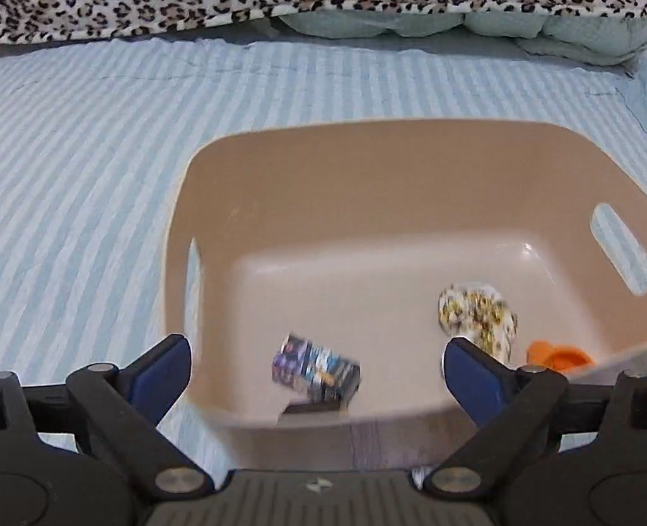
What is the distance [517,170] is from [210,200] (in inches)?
9.06

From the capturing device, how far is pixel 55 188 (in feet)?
1.294

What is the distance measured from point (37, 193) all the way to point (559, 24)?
0.777 meters

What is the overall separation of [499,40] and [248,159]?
0.625 m

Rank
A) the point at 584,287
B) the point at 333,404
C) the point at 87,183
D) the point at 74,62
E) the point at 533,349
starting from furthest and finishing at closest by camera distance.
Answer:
the point at 74,62 → the point at 87,183 → the point at 584,287 → the point at 533,349 → the point at 333,404

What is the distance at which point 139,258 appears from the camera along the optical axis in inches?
13.70

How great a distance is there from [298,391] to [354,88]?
40.2 centimetres

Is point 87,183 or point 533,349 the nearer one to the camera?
point 533,349

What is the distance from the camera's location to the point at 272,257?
35.6cm

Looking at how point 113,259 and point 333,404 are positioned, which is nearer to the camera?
point 333,404

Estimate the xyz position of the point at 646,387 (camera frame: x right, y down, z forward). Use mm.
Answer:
(70, 28, 82)

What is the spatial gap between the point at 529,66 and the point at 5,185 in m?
0.726

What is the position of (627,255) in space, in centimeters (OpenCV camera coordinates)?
(28.1, -0.2, 37.3)

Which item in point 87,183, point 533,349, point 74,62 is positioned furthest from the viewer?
point 74,62

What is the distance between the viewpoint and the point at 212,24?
611mm

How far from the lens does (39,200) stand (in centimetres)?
38.1

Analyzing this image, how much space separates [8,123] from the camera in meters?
0.471

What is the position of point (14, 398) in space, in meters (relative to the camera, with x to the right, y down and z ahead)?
(-0.062, 0.029, 0.078)

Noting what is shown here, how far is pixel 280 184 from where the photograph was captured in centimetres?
32.0

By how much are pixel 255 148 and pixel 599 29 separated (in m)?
0.659

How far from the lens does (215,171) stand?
288 millimetres

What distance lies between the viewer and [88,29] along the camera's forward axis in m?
0.606
